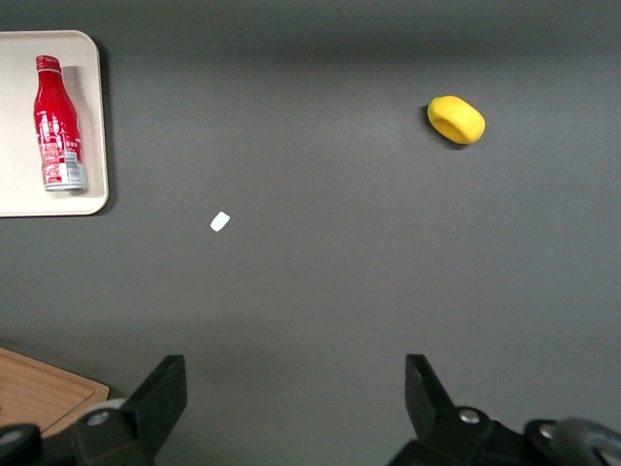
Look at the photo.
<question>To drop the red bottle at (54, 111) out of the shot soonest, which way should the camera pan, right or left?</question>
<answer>right</answer>
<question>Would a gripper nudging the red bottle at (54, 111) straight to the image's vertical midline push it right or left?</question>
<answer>right</answer>
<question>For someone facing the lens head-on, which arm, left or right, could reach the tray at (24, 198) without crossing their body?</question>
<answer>right</answer>
